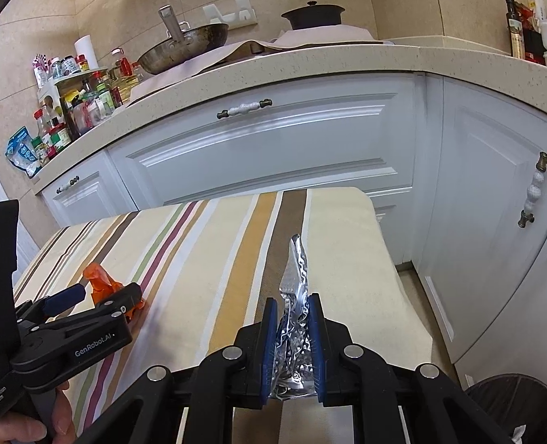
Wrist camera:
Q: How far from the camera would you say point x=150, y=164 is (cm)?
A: Somewhere near 57.3 centimeters.
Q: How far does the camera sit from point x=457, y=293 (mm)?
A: Maybe 466 millimeters.
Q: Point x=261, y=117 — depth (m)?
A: I'd estimate 0.510 meters.
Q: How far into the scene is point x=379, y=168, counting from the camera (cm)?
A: Roughly 58.0 centimeters from the viewpoint.
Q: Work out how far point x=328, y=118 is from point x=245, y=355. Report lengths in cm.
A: About 52.7 centimeters, straight-line.
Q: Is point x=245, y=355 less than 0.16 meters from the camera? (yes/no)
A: Yes
